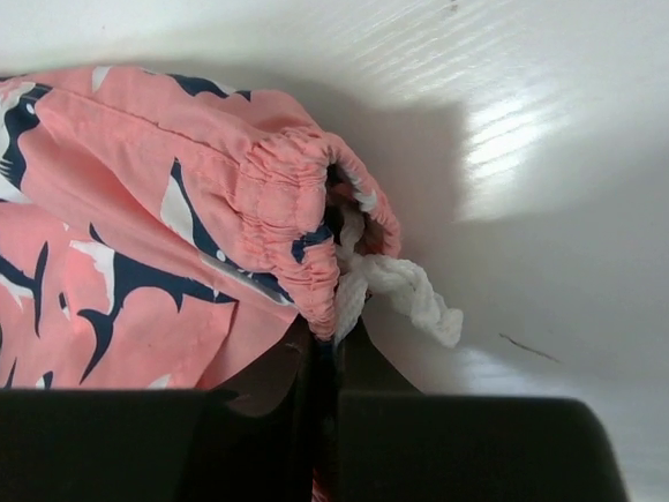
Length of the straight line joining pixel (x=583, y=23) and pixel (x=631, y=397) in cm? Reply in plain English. I'd say 9.2 cm.
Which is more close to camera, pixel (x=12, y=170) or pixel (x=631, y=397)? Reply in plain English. That's pixel (x=631, y=397).
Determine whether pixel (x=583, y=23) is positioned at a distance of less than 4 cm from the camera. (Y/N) N.
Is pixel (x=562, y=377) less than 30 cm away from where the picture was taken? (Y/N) Y.
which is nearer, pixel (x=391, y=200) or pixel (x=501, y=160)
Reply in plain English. Pixel (x=501, y=160), I think.
